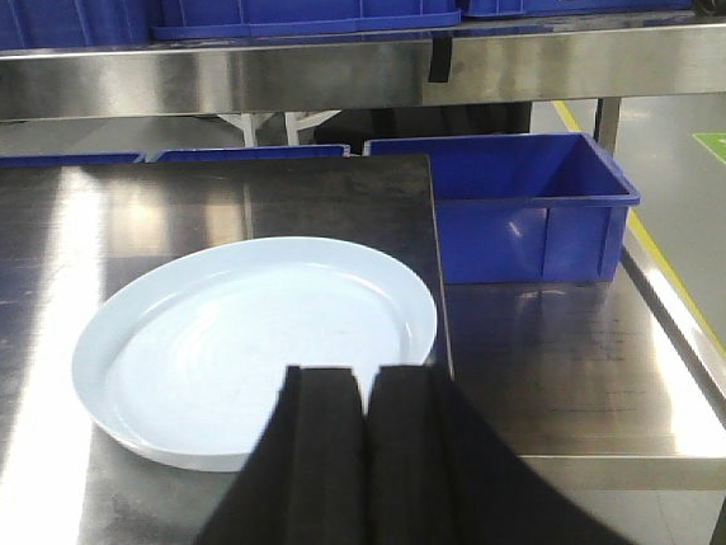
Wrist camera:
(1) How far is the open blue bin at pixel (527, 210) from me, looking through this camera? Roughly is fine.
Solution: around 105 centimetres
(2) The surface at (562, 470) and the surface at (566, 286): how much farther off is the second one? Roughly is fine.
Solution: around 32 centimetres
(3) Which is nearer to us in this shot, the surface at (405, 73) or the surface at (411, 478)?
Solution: the surface at (411, 478)
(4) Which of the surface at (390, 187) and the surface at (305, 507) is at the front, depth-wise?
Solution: the surface at (305, 507)
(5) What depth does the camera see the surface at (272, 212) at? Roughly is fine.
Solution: around 50 centimetres
